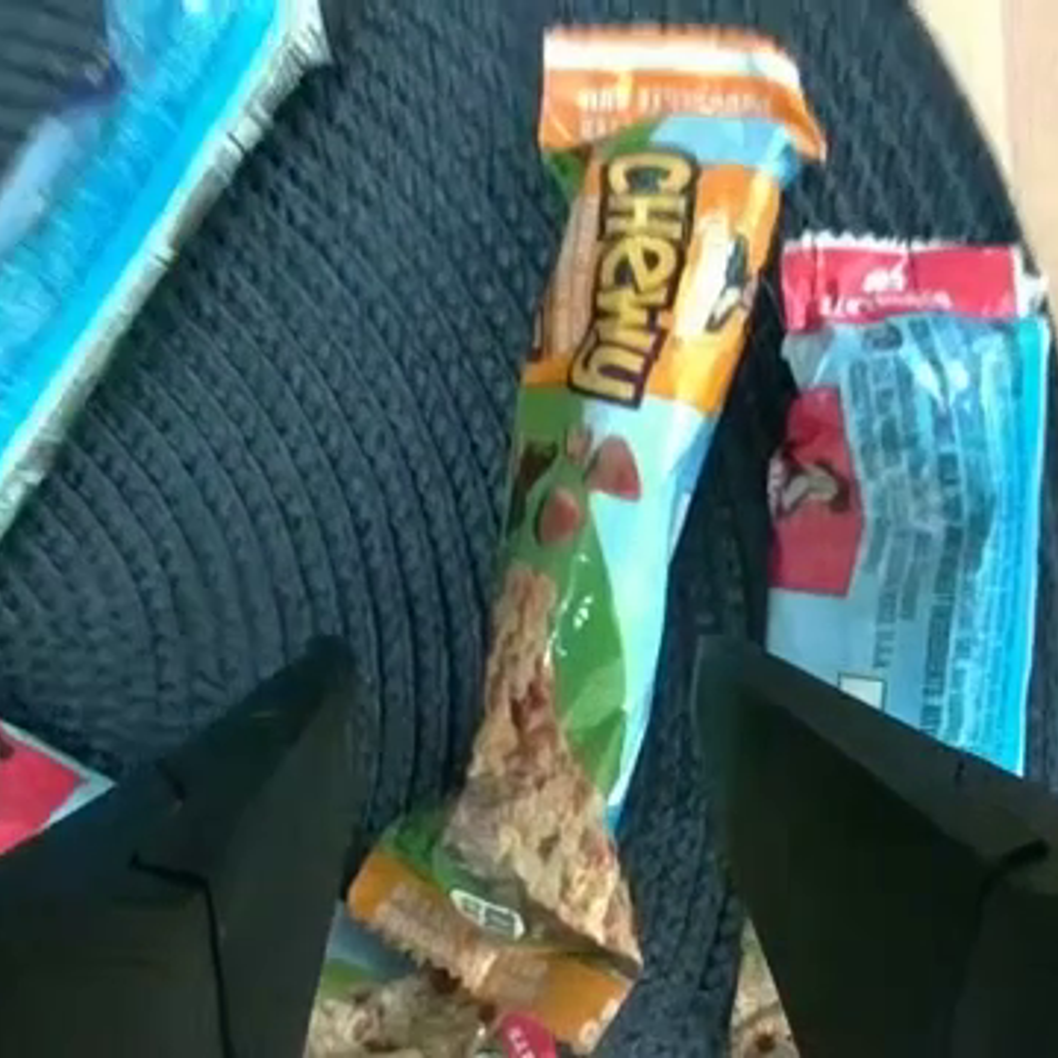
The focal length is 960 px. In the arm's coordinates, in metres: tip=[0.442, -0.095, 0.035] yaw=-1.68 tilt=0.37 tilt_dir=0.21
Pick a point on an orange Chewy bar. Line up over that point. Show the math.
Orange Chewy bar: at (595, 559)
Going straight down, the gripper lands at: (551, 669)
Error right in the image ≈ 0.006 m
Error up in the image ≈ 0.014 m
Image right, in the arm's axes = (cos(yaw), sin(yaw)) = (cos(-1.68), sin(-1.68)) = (-0.109, -0.994)
Image up, in the arm's axes = (-sin(yaw), cos(yaw)) = (0.994, -0.109)
Move = error right × image right + error up × image up = 0.006 × (-0.109, -0.994) + 0.014 × (0.994, -0.109) = (0.013, -0.007) m
New position = tip + move = (0.442, -0.095) + (0.013, -0.007) = (0.455, -0.102) m
Distance to move = √(0.013² + (-0.007)²) = 0.015 m
Lined up already (within 0.02 m)? 0.015 < 0.02, so yes
